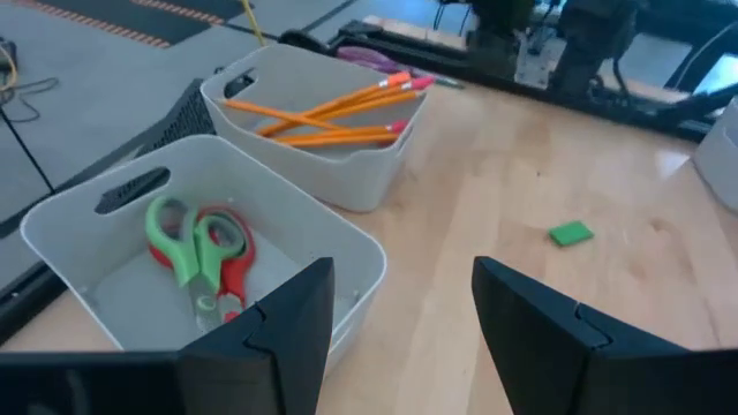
1. Work out how far the spot at pixel <570, 25> is from the camera's viewpoint. I need it in millimeters. Just the number.
513
2. How far is it from the spot at pixel <481, 98> over to the spot at pixel <570, 25> (millimeters)? Just the number.
149
3. Estimate how far from the lens the spot at pixel <360, 25> is. I need it in millimeters. Just the number.
660
4. How far does the camera sit from the spot at pixel <537, 385> (millimeters)? Just the number.
74
5. depth of the spot at pixel <618, 339>
I need it in millimeters. Just the number.
60
6. In three-dimensional space, how far apart are the spot at pixel <618, 339> and the spot at pixel <375, 78> (millimeters)? Just the number.
375
